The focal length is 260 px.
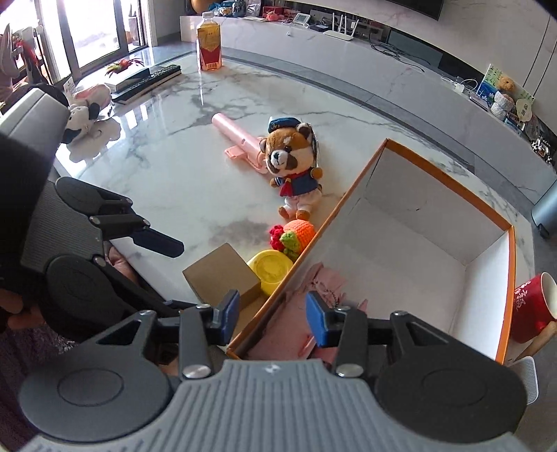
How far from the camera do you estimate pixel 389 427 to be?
35mm

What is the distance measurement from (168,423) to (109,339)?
0.040 metres

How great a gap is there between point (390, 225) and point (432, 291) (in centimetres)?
11.3

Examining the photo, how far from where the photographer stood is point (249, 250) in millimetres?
316

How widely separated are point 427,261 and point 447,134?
151.1 centimetres

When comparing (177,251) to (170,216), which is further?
(170,216)

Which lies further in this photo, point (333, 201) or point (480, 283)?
point (333, 201)

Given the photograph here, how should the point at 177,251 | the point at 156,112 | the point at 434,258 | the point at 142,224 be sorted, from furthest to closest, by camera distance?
the point at 156,112
the point at 434,258
the point at 177,251
the point at 142,224

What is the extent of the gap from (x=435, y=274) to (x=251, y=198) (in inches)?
11.12

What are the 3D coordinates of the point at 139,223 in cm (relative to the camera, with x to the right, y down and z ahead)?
(-10.7, -0.8, 18.7)

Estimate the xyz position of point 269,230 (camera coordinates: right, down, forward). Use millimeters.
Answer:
(-7, -5, 336)

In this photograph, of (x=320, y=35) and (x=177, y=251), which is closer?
(x=177, y=251)

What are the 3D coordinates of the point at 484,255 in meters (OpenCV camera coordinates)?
(0.297, 0.030, 0.279)

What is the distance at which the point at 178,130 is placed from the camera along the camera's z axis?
44.4 centimetres

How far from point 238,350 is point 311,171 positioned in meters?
0.223

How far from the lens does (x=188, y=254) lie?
308 millimetres

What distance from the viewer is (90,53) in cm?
158.6

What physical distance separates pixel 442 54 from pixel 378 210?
1740 millimetres

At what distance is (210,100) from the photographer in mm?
515

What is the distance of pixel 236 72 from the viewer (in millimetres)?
614

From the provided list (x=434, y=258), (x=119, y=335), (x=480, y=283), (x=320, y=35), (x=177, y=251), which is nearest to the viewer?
(x=119, y=335)

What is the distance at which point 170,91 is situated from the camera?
540 millimetres

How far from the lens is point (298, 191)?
32.0 centimetres
